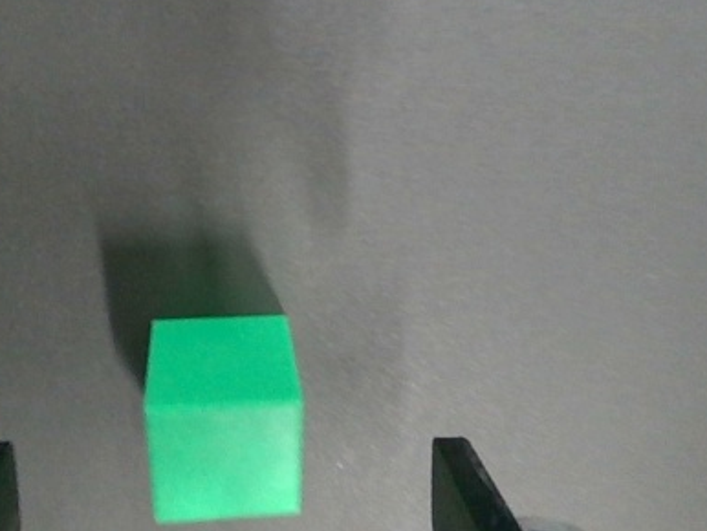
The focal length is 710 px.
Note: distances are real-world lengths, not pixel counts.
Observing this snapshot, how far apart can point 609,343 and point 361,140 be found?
96 mm

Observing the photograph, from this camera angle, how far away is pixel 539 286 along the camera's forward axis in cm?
19.5

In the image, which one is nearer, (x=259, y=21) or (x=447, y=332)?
(x=259, y=21)

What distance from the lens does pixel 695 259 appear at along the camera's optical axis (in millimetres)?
200

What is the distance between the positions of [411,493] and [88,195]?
0.432 ft

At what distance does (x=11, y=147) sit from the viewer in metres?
0.149

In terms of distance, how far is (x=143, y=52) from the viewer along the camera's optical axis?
145 millimetres

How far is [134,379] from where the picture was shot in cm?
18.4

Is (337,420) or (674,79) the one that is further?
(337,420)

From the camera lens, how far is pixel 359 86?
15.9cm

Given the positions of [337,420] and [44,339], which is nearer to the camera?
[44,339]

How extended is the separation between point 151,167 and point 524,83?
8.8 cm

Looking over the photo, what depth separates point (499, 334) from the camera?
0.200 metres

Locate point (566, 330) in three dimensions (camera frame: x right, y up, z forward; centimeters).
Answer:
(5.8, -1.7, 20.4)

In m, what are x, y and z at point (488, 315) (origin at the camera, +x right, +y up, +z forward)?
(0.035, -0.013, 0.196)

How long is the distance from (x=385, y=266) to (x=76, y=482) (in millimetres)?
106

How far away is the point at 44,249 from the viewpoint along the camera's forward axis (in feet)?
0.531
